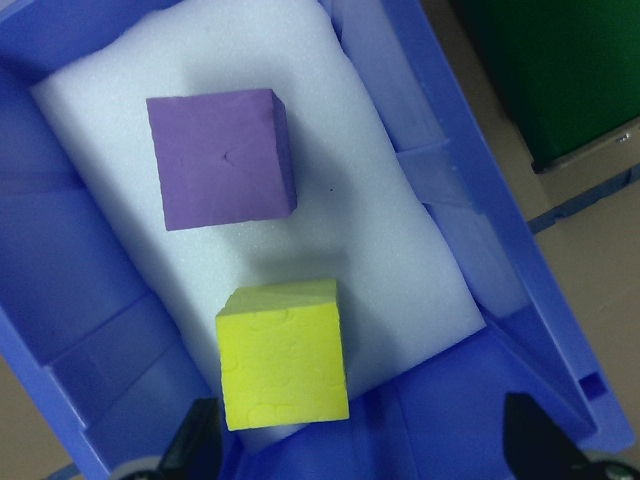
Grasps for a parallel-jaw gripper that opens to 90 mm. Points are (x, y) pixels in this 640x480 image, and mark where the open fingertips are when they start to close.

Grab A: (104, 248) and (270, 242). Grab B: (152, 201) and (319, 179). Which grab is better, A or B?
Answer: B

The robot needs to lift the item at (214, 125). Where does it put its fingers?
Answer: [[156, 170], [306, 153]]

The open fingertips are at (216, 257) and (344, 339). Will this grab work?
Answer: No

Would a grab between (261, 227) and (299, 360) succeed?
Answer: No

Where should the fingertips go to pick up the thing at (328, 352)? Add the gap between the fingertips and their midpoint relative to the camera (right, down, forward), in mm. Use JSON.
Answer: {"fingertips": [[211, 353], [362, 338]], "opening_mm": 83, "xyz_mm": [-20, 58, 252]}

